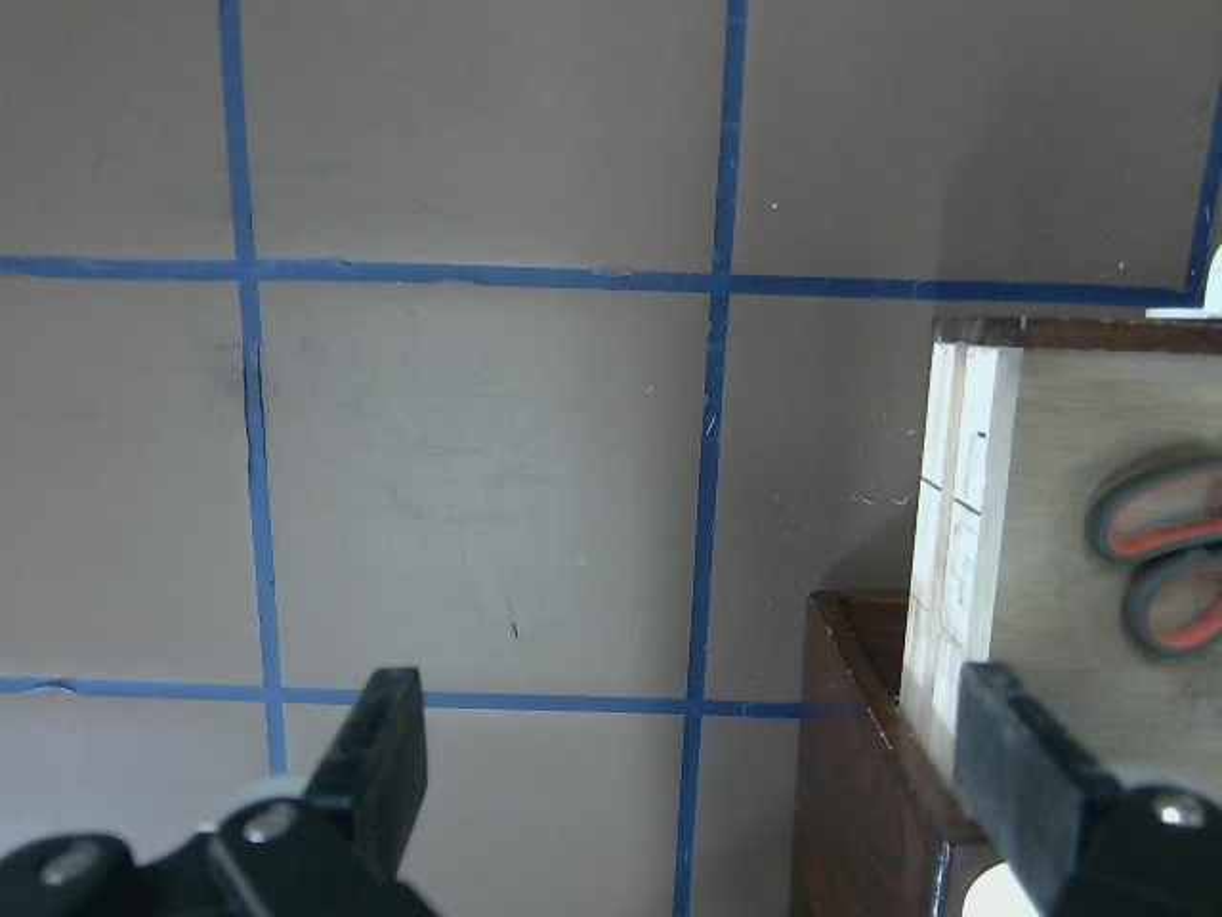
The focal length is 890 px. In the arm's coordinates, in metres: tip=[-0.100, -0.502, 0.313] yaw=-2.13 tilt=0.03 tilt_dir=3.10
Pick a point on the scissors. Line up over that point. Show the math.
Scissors: at (1152, 524)
Spot straight below the gripper: (652, 392)
Gap right in the image ≈ 0.190 m
Gap up in the image ≈ -0.033 m
Image right, in the arm's axes = (cos(yaw), sin(yaw)) = (cos(-2.13), sin(-2.13)) = (-0.531, -0.848)
Image up, in the arm's axes = (-sin(yaw), cos(yaw)) = (0.848, -0.531)
Move = gap right × image right + gap up × image up = 0.190 × (-0.531, -0.848) + (-0.033) × (0.848, -0.531) = (-0.129, -0.144) m
New position = tip + move = (-0.100, -0.502) + (-0.129, -0.144) = (-0.229, -0.646) m
Length of the move = √((-0.129)² + (-0.144)²) = 0.193 m
Lined up before the move (within 0.02 m)? 0.193 ≥ 0.02, so no
